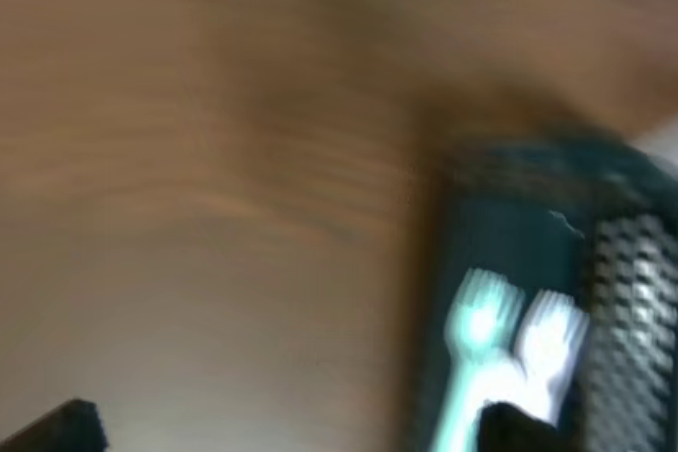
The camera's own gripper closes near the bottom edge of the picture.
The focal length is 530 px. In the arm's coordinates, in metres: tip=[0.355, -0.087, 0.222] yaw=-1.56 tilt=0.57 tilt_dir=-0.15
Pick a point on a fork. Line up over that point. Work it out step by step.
Fork: pixel (488, 298)
Where the gripper would land: (241, 338)
Offset right in the picture: about 0.155 m
Offset up in the picture: about 0.026 m
Picture right, in the arm's axes = (cos(yaw), sin(yaw)) = (cos(-1.56), sin(-1.56)) = (0.011, -1.000)
Picture up, in the arm's axes = (-sin(yaw), cos(yaw)) = (1.000, 0.011)
Move = offset right * picture right + offset up * picture up = 0.155 * (0.011, -1.000) + 0.026 * (1.000, 0.011) = (0.028, -0.155) m
Goal = tip + move = (0.355, -0.087) + (0.028, -0.155) = (0.383, -0.242) m
Length of the move = sqrt(0.028^2 + (-0.155)^2) = 0.158 m
Already lined up (within 0.02 m)? 0.158 >= 0.02, so no
